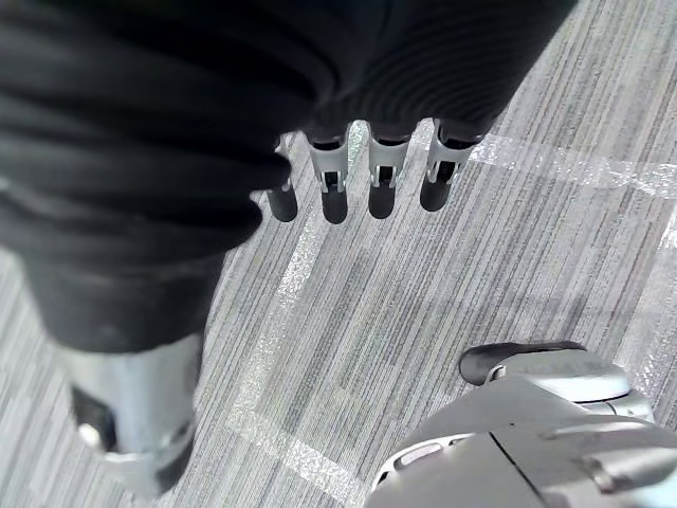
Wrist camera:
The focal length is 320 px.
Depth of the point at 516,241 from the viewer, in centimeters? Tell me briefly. Seen from the camera, the point at 516,241 lies at a depth of 52.4 cm.
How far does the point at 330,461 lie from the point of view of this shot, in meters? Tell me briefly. From the lens, the point at 330,461 is about 0.573 m away.
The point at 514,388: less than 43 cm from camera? yes
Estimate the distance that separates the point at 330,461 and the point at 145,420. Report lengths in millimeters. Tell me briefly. The real-world distance between the point at 330,461 and the point at 145,420 is approximately 599 mm.
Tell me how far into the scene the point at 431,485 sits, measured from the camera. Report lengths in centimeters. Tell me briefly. Along the camera's viewing axis, the point at 431,485 is 17.3 cm out.
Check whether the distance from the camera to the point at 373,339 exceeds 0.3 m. yes
